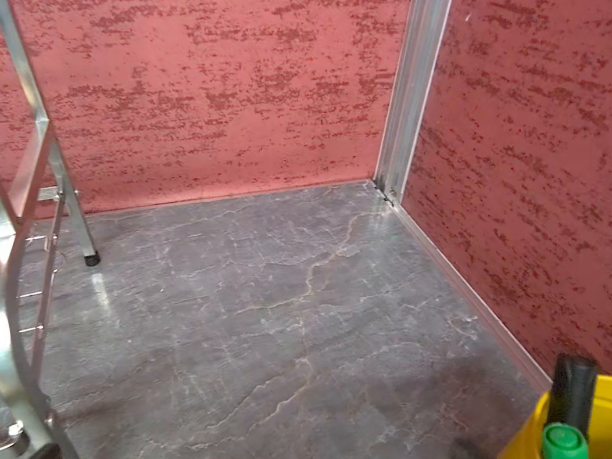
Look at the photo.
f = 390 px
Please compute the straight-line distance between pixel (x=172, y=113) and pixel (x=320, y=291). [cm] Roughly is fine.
~26 centimetres
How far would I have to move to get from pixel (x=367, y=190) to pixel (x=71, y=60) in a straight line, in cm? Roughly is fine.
~38 centimetres
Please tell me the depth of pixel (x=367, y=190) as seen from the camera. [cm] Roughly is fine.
~55 centimetres
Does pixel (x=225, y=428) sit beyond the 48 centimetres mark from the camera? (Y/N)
N
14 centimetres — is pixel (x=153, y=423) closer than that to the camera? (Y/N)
N
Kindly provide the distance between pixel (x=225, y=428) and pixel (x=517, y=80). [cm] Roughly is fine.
~39 centimetres
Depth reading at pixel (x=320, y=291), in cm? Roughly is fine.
~40 centimetres
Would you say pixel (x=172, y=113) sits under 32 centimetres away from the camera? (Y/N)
N
